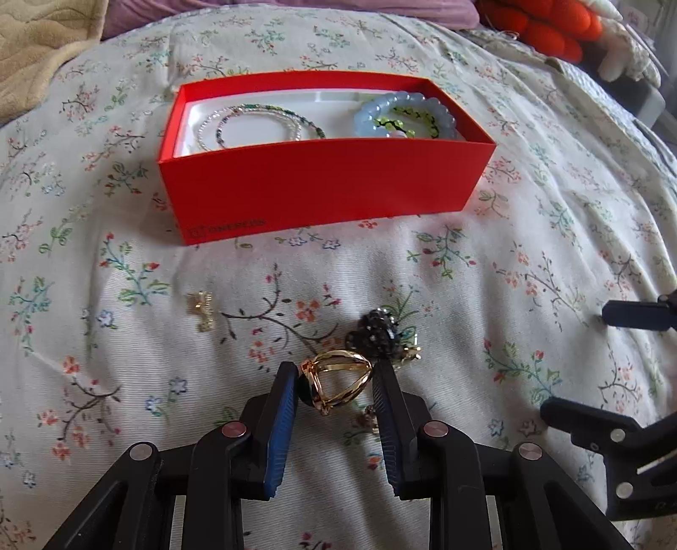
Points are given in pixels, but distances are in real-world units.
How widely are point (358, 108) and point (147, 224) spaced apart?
156mm

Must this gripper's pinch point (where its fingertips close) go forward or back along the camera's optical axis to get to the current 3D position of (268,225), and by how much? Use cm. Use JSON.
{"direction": "forward", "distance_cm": 3.3}

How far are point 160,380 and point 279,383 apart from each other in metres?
0.061

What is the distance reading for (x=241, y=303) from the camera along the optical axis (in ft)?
0.464

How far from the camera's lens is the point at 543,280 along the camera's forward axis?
0.170m

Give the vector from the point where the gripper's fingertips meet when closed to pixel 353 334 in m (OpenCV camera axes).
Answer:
(0.006, -0.012, 0.008)

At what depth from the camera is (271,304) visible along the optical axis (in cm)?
14.3

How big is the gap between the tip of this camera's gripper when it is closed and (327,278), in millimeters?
44

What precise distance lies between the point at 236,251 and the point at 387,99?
138mm

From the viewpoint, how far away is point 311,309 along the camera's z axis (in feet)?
0.473

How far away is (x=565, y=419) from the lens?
0.109 meters

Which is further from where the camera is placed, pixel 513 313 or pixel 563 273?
pixel 563 273

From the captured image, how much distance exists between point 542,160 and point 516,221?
0.444 feet

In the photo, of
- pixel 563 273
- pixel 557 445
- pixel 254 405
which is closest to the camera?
pixel 254 405

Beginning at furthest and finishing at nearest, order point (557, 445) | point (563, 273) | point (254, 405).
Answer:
point (563, 273) > point (557, 445) > point (254, 405)

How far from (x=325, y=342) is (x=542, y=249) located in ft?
0.535

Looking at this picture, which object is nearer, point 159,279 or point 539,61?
point 159,279

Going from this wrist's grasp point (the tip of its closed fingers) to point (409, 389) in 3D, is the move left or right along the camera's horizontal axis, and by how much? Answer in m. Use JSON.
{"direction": "right", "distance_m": 0.032}

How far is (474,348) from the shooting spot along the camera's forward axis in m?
0.146

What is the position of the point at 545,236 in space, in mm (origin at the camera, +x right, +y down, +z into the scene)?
(152, -35, 191)

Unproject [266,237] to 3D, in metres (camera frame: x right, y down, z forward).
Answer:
(-0.040, -0.026, 0.165)

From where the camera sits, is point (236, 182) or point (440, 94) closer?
point (236, 182)

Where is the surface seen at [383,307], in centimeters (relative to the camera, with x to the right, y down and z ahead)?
(2.2, 1.1, 15.2)

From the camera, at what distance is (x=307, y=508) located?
0.100 meters

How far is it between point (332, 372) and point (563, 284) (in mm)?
166

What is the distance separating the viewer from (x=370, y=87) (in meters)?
0.192

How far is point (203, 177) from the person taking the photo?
12.4 cm
